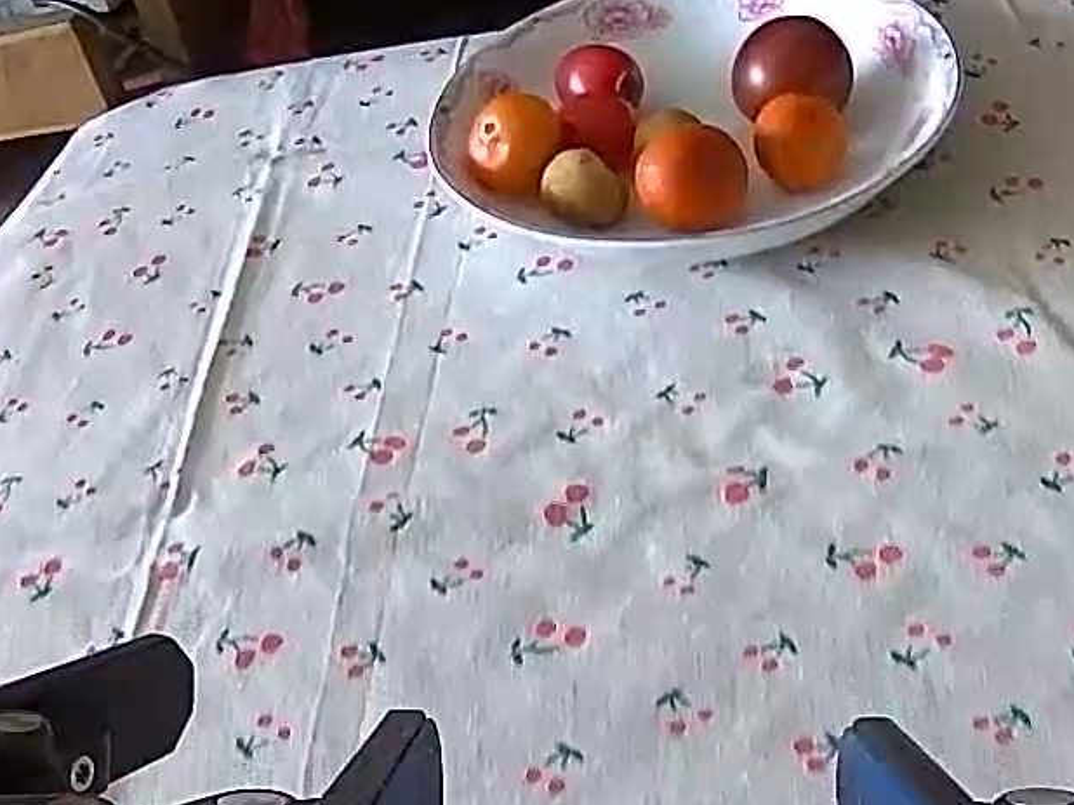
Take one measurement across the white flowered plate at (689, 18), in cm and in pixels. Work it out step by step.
Real size ≈ 17.9 cm
Opposite edges: (432, 163), (960, 67)
Size in pixels = √((960 − 432)² + (163 − 67)²) = 537 px
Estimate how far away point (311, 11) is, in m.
0.60
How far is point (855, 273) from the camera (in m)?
0.39
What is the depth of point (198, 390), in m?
0.40
